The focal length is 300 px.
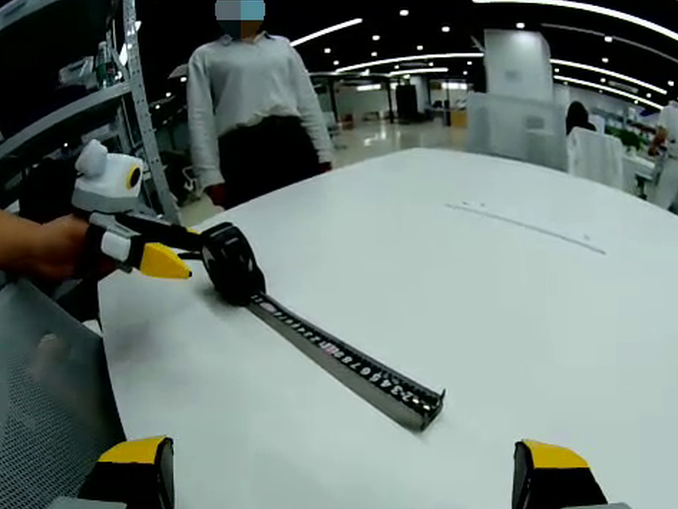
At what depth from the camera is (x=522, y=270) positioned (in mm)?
298

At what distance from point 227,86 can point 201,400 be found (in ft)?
3.376

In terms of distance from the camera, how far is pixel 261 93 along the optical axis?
0.928 metres

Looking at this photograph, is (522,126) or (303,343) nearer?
(303,343)

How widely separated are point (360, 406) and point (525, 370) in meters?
0.129

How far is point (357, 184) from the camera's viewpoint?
2.379ft

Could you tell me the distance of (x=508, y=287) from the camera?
0.277 m

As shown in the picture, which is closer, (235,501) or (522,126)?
(235,501)

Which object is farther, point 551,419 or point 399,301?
point 399,301

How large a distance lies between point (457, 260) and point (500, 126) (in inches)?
40.81

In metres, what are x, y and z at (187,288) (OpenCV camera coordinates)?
(-0.232, 0.047, 0.421)

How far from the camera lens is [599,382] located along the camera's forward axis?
6.11 inches

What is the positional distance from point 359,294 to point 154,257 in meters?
0.209

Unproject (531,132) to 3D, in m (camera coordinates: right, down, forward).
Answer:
(0.760, -0.516, 0.977)

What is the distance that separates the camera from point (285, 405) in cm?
20.8

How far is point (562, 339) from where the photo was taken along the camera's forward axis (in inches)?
7.93

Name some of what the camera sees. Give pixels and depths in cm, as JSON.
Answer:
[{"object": "person", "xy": [248, 101], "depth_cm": 92.3}]

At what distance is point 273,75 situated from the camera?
0.921m
